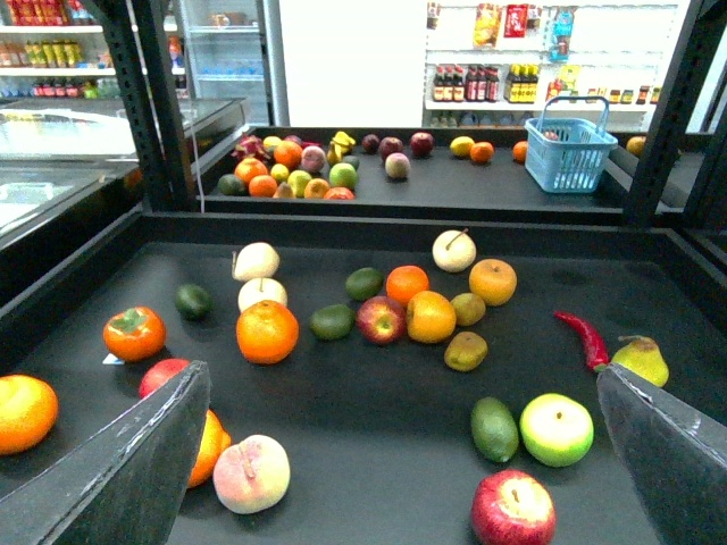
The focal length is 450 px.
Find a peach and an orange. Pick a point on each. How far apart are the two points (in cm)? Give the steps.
Peach: pixel (251, 477), depth ≈ 49.0 cm
Orange: pixel (28, 400), depth ≈ 56.4 cm
Difference across the image ≈ 30.6 cm
Depth difference = 56.4 - 49.0 = 7.4 cm
Total distance = sqrt(difference across the image^2 + depth difference^2) = sqrt(30.6^2 + 7.4^2) = 31.5 cm
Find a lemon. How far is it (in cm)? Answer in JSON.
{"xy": [460, 147], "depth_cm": 205.8}
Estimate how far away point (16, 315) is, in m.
0.72
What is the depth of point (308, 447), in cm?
58.8
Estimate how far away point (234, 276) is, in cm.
93.4
